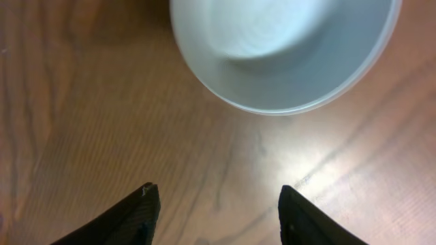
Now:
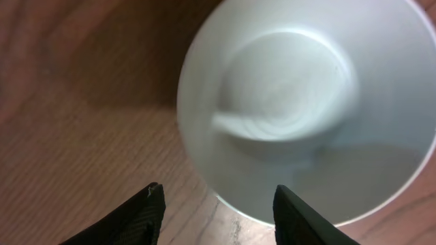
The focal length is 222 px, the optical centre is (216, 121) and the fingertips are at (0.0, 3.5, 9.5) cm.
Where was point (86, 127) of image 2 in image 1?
[120, 87]
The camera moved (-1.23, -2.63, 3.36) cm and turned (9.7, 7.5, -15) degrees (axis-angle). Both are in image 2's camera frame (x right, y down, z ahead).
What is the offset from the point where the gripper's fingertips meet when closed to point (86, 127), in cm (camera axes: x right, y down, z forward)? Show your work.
Match in image 1: (120, 87)
Lens distortion: small
With the camera's turn undone = (120, 87) rotated by (-9.7, -7.5, 15) degrees = (94, 95)
Parallax in y = 95 - 127 = -32 px
Pixels from centre = 95 - 121 = -26 px
Depth = (focal length × move down - pixels from centre × move ahead) / parallax = (222 × (-2.63) - (-26) × 3.36) / (-32) = (-583.86 - (-87.36)) / (-32) = -496.5 / (-32) = 15.5 cm
Right of the camera = (x - centre x) × depth / focal length = (86 - 216) × 15.5 / 222 = -9.1 cm
Down from the camera = (y - centre y) × depth / focal length = (127 - 121) × 15.5 / 222 = 0.4 cm
Offset = (right, down, depth) - fingertips = (-9.1, 0.4, 15.5) - (0.0, 3.5, 9.5) = (-9.1, -3.1, 6.0) cm
Between the fingers? no
